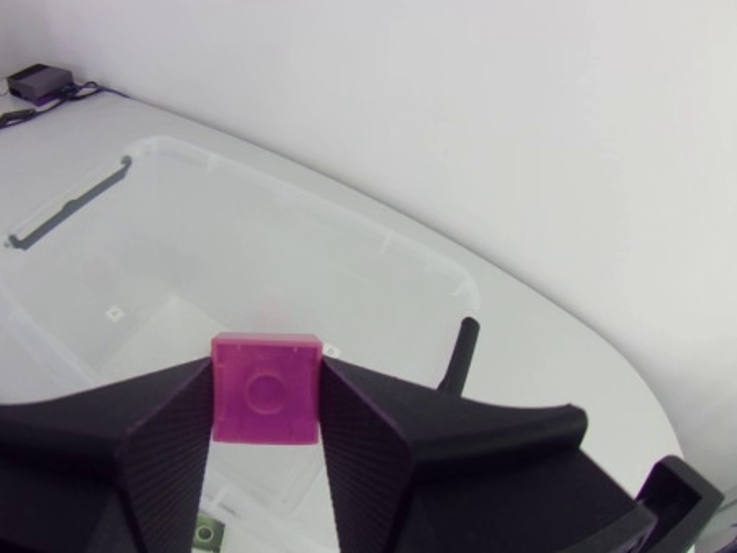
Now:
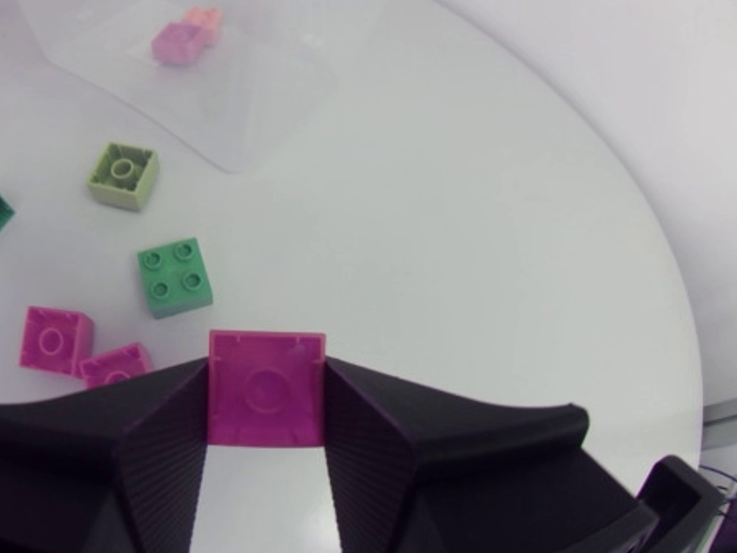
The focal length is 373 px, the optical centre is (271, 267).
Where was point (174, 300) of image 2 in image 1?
out of view
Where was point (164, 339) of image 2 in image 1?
out of view
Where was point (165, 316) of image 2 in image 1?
out of view
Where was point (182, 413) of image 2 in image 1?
on the gripper
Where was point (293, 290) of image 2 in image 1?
out of view
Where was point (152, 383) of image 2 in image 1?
on the gripper
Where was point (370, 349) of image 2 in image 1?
out of view
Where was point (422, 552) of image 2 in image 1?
on the gripper
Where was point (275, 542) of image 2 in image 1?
out of view
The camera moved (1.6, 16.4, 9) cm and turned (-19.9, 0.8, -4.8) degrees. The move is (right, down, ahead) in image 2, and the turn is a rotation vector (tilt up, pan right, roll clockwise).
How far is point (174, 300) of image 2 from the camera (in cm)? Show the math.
In image 1: out of view, so can't triangulate
Depth ≈ 17.1 cm
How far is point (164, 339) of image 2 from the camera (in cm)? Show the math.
In image 1: out of view, so can't triangulate
Depth ≈ 18.2 cm
